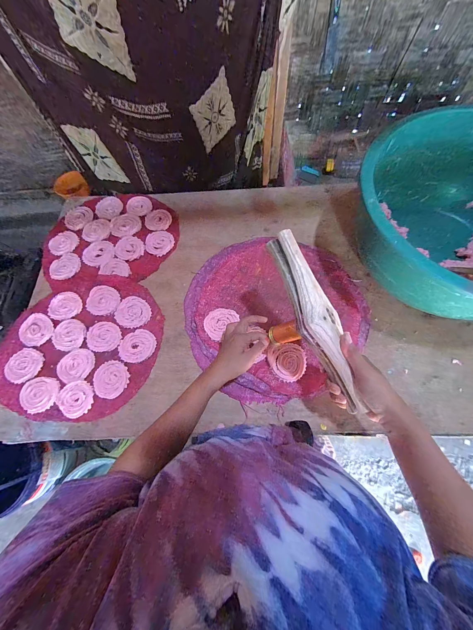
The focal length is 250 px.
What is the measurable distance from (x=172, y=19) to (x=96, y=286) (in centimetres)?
52.9

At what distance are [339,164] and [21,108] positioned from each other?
96.0cm

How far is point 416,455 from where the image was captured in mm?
320

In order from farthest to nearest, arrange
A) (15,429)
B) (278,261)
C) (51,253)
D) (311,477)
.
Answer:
(51,253), (15,429), (278,261), (311,477)

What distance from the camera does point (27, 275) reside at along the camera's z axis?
76.9 centimetres

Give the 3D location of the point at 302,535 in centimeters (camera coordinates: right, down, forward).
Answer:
(5.9, 19.7, 21.9)

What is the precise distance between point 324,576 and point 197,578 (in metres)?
0.098

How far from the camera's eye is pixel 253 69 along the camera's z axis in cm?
49.3

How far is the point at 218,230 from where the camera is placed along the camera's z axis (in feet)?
2.189

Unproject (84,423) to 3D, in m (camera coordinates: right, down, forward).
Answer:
(-0.298, 0.213, 0.481)

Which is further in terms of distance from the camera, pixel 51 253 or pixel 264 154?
pixel 264 154

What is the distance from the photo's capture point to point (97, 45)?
45.1 cm

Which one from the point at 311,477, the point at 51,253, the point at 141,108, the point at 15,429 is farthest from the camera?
the point at 51,253

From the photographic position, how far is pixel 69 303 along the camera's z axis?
0.579 meters

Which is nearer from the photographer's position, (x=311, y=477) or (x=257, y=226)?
(x=311, y=477)

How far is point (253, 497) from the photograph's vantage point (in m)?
0.247

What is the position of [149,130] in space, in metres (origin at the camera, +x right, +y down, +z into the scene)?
(-0.213, -0.450, 0.598)

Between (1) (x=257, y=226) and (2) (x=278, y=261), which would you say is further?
(1) (x=257, y=226)

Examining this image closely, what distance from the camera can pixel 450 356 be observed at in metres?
0.504

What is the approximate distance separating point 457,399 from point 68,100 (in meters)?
1.012

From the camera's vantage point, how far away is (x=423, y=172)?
587 mm

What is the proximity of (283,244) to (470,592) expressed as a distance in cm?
41.1

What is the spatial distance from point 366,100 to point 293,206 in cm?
34.9
